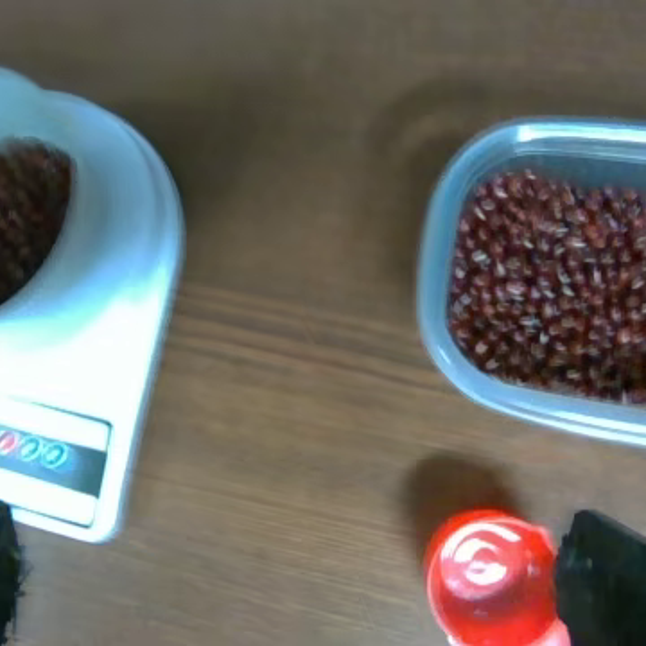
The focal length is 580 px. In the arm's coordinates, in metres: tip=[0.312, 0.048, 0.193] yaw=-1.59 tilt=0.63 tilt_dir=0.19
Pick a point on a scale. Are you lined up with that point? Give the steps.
Scale: at (4, 411)
Going straight down, the gripper lands at: (357, 466)
Gap right in the picture ≈ -0.181 m
Gap up in the picture ≈ 0.026 m
Picture right, in the arm's axes = (cos(yaw), sin(yaw)) = (cos(-1.59), sin(-1.59)) = (-0.019, -1.000)
Picture up, in the arm's axes = (-sin(yaw), cos(yaw)) = (1.000, -0.019)
Move = gap right × picture right + gap up × picture up = -0.181 × (-0.019, -1.000) + 0.026 × (1.000, -0.019) = (0.029, 0.181) m
New position = tip + move = (0.312, 0.048) + (0.029, 0.181) = (0.341, 0.229) m
Length of the move = √(0.029² + 0.181²) = 0.183 m
Lined up (within 0.02 m)? 0.183 ≥ 0.02, so no
